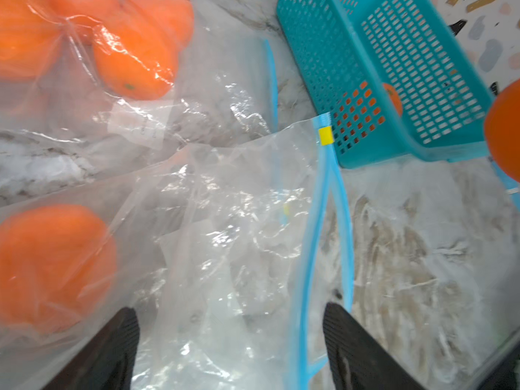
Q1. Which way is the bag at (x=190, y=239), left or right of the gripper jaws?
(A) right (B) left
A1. B

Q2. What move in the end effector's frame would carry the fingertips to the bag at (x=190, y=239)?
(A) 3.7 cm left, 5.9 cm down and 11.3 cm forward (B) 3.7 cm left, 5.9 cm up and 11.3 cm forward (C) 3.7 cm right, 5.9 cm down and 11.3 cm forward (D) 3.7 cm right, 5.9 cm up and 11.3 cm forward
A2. A

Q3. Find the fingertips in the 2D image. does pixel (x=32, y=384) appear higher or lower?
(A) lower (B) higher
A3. A

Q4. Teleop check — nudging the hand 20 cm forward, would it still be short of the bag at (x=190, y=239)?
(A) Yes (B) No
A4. B

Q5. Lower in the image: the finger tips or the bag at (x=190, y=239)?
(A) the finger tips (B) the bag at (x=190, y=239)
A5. A

